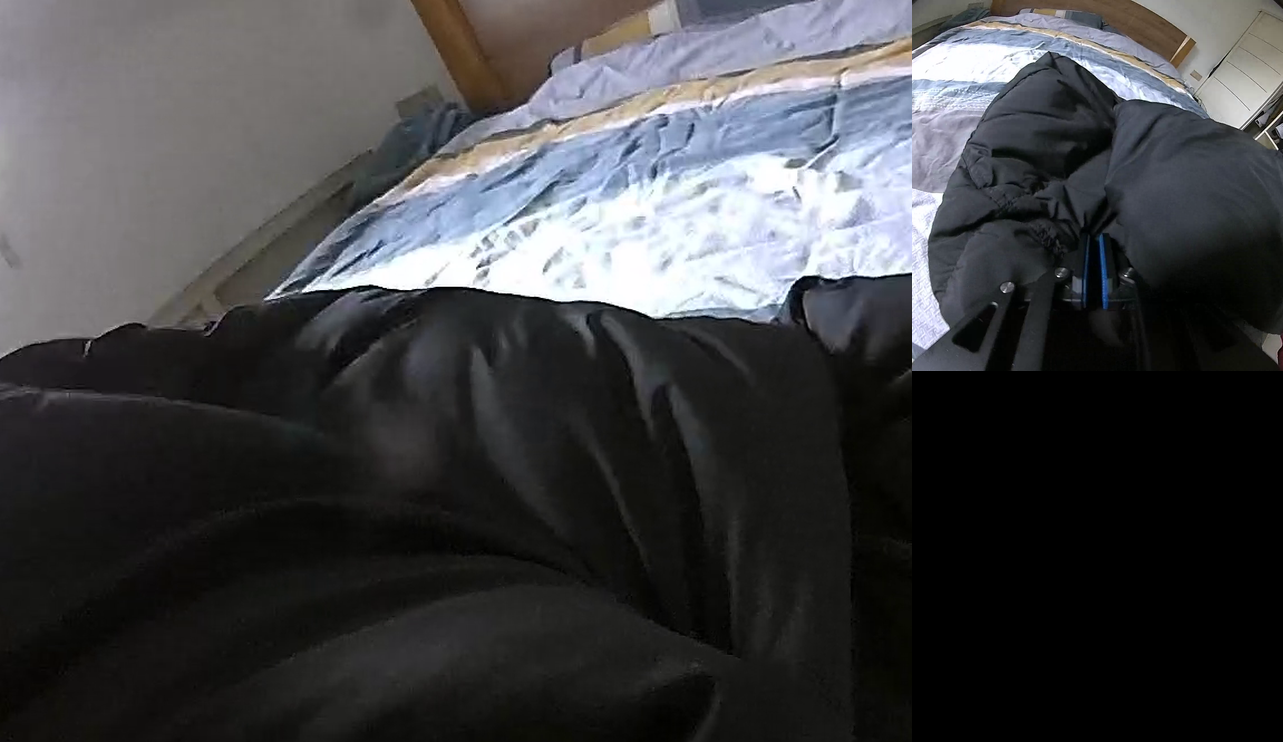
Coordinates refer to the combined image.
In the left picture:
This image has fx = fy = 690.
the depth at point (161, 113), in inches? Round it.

65 in, roughly.

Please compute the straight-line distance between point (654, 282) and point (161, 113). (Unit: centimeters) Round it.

~165 cm

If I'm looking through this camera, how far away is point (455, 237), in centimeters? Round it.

Approximately 89 cm.

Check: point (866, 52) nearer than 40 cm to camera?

Nope.

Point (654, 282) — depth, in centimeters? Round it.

Somewhere near 49 cm.

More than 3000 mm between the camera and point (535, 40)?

Nope.

